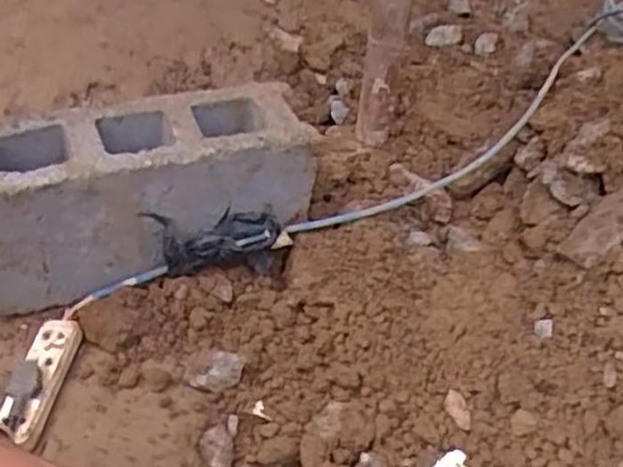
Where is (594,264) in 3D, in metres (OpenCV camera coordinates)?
(0.295, 0.032, 0.732)

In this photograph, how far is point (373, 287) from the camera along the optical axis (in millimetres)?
773

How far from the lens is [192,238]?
0.80 meters

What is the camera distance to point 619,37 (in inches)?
46.77

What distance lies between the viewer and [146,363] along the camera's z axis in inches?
29.91

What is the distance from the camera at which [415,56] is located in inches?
46.53

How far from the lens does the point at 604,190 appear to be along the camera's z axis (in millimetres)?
797

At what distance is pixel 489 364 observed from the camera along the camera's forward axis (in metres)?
0.70

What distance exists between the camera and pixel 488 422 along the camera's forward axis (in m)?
0.69

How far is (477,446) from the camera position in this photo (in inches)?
26.49

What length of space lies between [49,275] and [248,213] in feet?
0.77

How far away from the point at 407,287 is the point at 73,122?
1.330 feet

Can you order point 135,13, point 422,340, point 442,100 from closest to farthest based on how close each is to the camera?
point 422,340
point 442,100
point 135,13

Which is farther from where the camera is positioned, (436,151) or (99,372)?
(436,151)

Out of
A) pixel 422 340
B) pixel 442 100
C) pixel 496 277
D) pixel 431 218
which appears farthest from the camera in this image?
pixel 442 100

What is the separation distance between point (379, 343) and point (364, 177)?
261 millimetres

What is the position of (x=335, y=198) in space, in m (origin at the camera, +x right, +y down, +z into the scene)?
(0.032, -0.045, 0.917)

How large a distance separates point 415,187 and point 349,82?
0.30 m

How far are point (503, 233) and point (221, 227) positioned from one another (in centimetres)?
34.3

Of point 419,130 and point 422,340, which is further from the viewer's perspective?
point 419,130

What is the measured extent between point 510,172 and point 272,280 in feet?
1.11

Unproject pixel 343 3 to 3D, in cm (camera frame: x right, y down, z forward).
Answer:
(6.2, -44.4, 135.8)

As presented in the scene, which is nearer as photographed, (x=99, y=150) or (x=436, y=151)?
(x=99, y=150)
